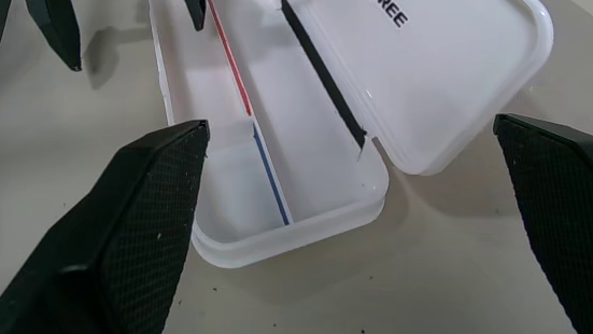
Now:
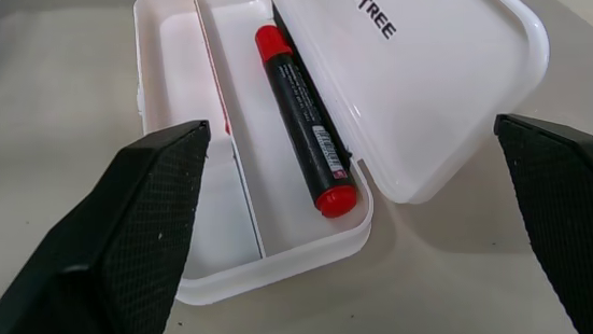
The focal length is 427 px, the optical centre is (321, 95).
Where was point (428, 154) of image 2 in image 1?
[439, 130]
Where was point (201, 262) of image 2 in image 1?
[231, 228]
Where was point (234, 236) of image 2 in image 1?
[259, 207]
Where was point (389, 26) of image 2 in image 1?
[400, 15]
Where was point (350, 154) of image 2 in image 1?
[364, 132]
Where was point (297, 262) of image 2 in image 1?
[320, 228]
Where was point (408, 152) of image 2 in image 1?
[419, 129]
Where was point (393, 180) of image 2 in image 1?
[405, 155]
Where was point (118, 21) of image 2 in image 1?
[132, 9]
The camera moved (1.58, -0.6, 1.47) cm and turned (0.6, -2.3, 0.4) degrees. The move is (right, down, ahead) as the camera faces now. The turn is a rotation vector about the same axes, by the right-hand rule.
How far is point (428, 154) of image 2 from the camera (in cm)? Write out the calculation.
In image 1: (439, 130)
Lens distortion: small
Without the rotation = (439, 130) rotated by (-0.6, 2.3, -0.4) degrees = (458, 134)
Disparity in x = 458 - 428 = 30 px
Pixels from centre = 458 - 321 = 137 px
Depth = (focal length · move right - pixels from centre · move ahead) / disparity = (427 · 1.58 - 137 · 1.47) / 30 = (674.66 - 201.39) / 30 = 473.27 / 30 = 15.8 cm
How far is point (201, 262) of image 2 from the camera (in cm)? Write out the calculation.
In image 1: (231, 228)
Lens distortion: small
Without the rotation = (231, 228) rotated by (-0.6, 2.3, -0.4) degrees = (249, 232)
Disparity in x = 249 - 201 = 48 px
Pixels from centre = 249 - 321 = -72 px
Depth = (focal length · move right - pixels from centre · move ahead) / disparity = (427 · 1.58 - (-72) · 1.47) / 48 = (674.66 - (-105.84)) / 48 = 780.5 / 48 = 16.3 cm
